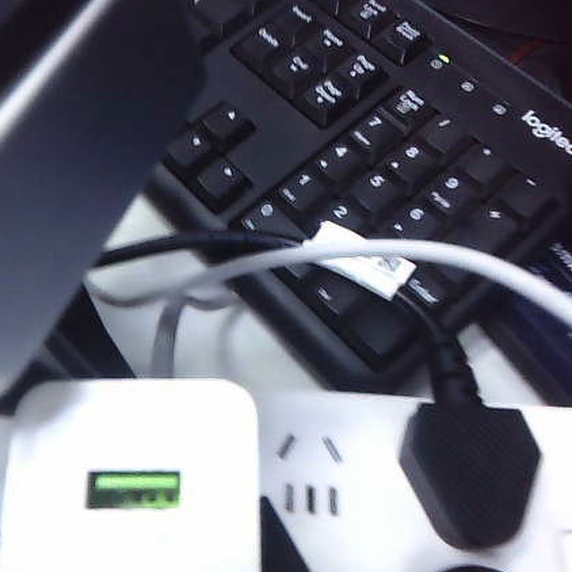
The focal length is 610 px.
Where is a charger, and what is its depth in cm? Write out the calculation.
Position in the image: (128, 491)
Edge pixels: (6, 488), (258, 488)
Apparent size = 258 - 6 = 252 px
Real size ≈ 3.2 cm
Depth = focal length * real size / apparent size = 610 * 3.2 / 252 = 7.7 cm
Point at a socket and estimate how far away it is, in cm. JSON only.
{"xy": [374, 523], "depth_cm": 17.5}
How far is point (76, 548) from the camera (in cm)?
7.5
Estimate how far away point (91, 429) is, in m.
0.080
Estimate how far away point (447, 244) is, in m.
0.220
